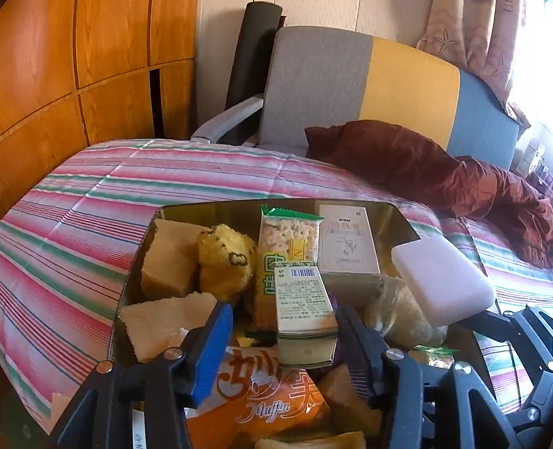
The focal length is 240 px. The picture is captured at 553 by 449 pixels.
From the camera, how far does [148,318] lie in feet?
0.449

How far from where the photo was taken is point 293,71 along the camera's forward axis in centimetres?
80.7

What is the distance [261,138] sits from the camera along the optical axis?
0.964 metres

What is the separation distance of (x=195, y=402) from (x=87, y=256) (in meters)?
0.281

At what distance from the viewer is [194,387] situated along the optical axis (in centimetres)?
6.1

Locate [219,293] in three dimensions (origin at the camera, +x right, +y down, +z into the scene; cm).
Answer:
(-4.4, 5.2, 17.7)

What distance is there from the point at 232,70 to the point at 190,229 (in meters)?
1.010

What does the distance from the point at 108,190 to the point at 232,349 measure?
1.242 feet

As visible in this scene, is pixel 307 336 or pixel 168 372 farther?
pixel 307 336

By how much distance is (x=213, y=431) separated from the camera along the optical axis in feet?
0.260

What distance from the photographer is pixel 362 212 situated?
9.49 inches

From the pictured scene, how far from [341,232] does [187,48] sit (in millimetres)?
1285

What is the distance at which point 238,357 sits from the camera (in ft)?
0.357

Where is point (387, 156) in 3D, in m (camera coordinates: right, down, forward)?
(0.185, -0.117, 0.368)

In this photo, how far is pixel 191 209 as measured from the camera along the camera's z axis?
0.245m

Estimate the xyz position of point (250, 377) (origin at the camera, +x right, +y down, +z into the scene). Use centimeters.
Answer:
(-1.3, 7.4, 10.0)

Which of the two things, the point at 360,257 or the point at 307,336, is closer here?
the point at 307,336

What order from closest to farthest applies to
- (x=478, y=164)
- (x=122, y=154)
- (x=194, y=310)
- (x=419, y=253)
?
(x=194, y=310) → (x=419, y=253) → (x=478, y=164) → (x=122, y=154)

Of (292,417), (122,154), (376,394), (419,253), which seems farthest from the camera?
(122,154)

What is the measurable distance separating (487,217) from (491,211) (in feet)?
0.057

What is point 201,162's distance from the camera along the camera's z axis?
42.0cm

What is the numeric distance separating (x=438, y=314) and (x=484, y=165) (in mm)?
379

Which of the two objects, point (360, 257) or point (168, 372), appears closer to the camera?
point (168, 372)
